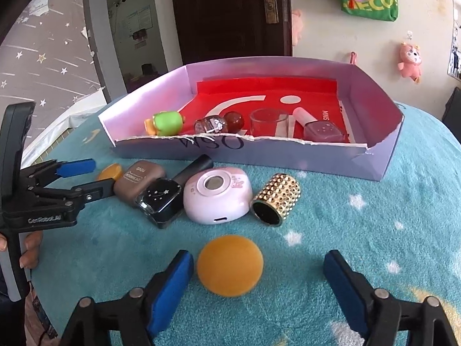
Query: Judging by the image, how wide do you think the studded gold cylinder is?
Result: 23mm
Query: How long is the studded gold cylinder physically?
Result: 36mm
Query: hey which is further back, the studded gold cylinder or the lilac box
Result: The lilac box
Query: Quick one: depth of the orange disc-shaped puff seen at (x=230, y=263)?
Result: 103mm
